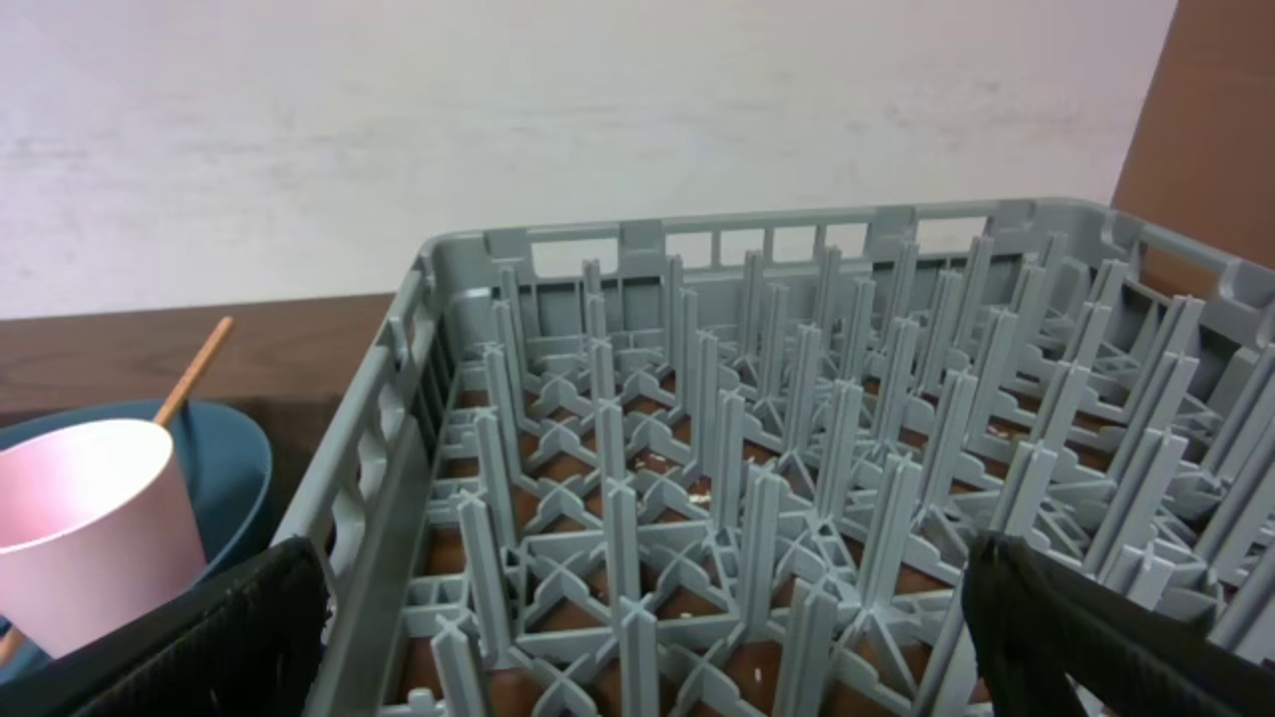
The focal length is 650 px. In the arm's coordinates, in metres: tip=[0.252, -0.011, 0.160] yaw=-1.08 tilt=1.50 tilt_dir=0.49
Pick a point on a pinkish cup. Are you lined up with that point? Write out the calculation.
Pinkish cup: pixel (90, 526)
Spot straight below the gripper: below the image
Gap right in the image ≈ -0.192 m
Gap up in the image ≈ 0.099 m
Image right, in the arm's axes = (cos(yaw), sin(yaw)) = (cos(-1.08), sin(-1.08)) = (0.471, -0.882)
Image up, in the arm's axes = (-sin(yaw), cos(yaw)) = (0.882, 0.471)
Move = gap right × image right + gap up × image up = -0.192 × (0.471, -0.882) + 0.099 × (0.882, 0.471) = (-0.003, 0.216) m
New position = tip + move = (0.252, -0.011) + (-0.003, 0.216) = (0.249, 0.205) m
Distance to move = √((-0.003)² + 0.216²) = 0.216 m
Lined up (within 0.02 m)? 0.216 ≥ 0.02, so no
